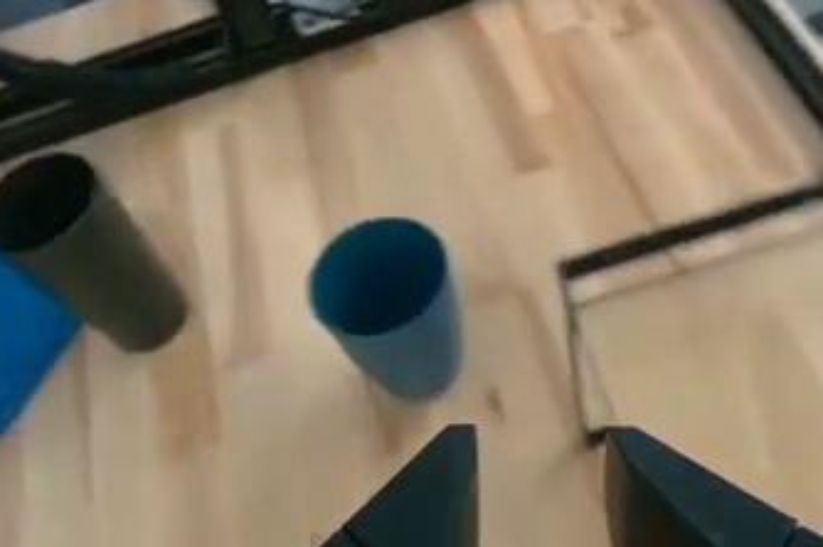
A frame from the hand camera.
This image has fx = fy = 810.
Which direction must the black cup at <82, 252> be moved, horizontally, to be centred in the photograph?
right
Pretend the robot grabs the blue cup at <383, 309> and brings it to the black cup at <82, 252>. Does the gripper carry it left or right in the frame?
left
